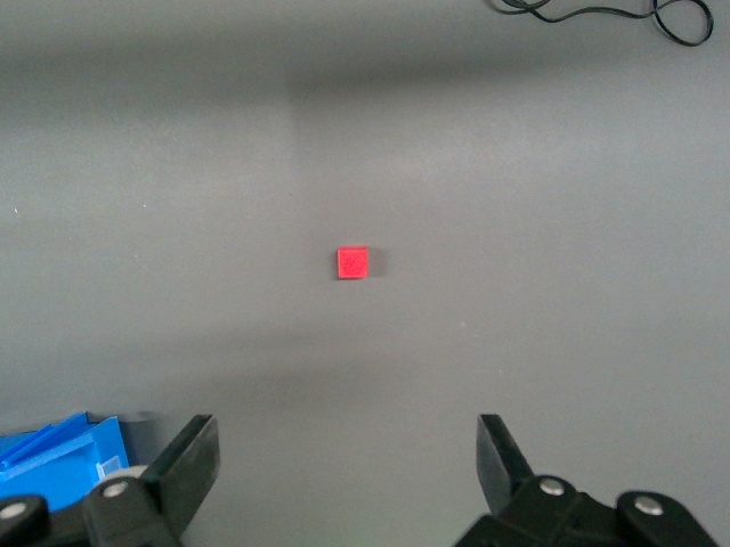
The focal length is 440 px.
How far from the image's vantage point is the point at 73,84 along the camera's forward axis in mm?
562

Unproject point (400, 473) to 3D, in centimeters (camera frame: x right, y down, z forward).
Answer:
(4.8, 29.1, 64.4)

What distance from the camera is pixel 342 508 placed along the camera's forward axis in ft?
2.155

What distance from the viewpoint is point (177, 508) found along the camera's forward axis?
0.393 ft

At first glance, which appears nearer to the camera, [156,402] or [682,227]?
[682,227]

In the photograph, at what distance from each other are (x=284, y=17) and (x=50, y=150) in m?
0.354

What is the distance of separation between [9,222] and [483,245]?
64.1 centimetres

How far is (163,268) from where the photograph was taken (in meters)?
0.600

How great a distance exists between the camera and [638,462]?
631 mm

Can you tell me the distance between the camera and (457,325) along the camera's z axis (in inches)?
23.74

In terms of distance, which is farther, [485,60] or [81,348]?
[81,348]

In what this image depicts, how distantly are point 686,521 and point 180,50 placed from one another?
0.644 meters

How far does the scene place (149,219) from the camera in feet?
1.933

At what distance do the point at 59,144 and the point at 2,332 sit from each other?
0.283 meters

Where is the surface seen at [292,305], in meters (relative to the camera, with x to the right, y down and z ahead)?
(-0.103, 0.042, 0.605)

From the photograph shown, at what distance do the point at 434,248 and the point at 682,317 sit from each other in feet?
1.154

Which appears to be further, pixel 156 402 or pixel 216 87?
pixel 156 402

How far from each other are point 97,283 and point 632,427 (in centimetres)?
77.9

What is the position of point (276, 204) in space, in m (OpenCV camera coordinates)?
(-0.120, -0.093, 0.581)

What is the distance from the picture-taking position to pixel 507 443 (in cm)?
12.5

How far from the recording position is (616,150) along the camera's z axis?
558mm
